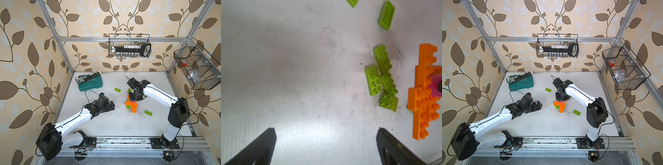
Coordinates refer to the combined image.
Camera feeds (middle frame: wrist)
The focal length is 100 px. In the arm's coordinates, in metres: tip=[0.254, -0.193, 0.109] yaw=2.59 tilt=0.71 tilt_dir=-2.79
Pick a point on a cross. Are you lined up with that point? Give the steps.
Cross: at (421, 97)
Going straight down, the gripper lands at: (300, 109)
Offset right in the picture ~ 0.163 m
Offset up in the picture ~ 0.021 m
Picture right, in the arm's axes = (cos(yaw), sin(yaw)) = (cos(2.59), sin(2.59)) = (-0.852, 0.524)
Picture up, in the arm's axes = (-sin(yaw), cos(yaw)) = (-0.524, -0.852)
Move = offset right * picture right + offset up * picture up = 0.163 * (-0.852, 0.524) + 0.021 * (-0.524, -0.852) = (-0.150, 0.068) m
Goal = tip + move = (0.254, -0.193) + (-0.150, 0.068) = (0.104, -0.125) m
Length of the move = sqrt((-0.150)**2 + 0.068**2) = 0.165 m
Lined up (within 0.02 m)? 0.165 >= 0.02, so no
